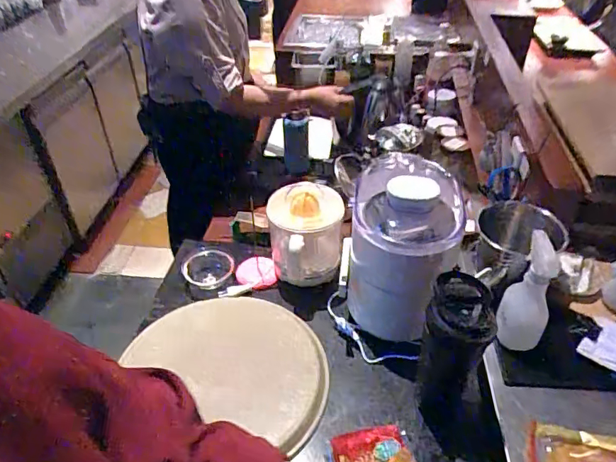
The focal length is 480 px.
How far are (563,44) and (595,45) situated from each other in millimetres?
183

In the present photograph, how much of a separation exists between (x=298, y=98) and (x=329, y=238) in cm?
63.7

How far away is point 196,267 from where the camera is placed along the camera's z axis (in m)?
0.997

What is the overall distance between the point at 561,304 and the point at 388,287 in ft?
1.144

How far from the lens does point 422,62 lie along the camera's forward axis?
2019 mm

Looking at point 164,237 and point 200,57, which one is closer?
point 200,57

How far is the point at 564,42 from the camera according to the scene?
81.93 inches

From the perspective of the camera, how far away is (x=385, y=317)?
0.837m

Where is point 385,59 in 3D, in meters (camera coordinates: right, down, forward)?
(0.325, -0.714, 2.021)

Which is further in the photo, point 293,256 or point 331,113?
point 331,113

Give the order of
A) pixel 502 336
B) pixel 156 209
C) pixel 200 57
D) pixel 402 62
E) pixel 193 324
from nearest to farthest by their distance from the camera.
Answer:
pixel 502 336 → pixel 193 324 → pixel 200 57 → pixel 402 62 → pixel 156 209

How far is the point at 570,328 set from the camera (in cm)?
85.1

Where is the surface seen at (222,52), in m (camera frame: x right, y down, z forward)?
(-0.202, -0.421, 1.143)

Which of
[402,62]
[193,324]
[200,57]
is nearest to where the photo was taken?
[193,324]

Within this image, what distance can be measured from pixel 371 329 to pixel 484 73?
1101 mm

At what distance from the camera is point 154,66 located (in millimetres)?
1274

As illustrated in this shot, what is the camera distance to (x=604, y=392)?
0.762 m

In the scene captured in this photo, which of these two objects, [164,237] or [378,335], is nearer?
[378,335]

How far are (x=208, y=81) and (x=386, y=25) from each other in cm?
120.0

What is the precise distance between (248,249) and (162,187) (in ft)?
4.227

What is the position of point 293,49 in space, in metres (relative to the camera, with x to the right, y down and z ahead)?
(-0.059, -0.717, 1.910)

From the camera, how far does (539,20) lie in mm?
2011

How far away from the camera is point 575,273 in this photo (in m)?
0.914
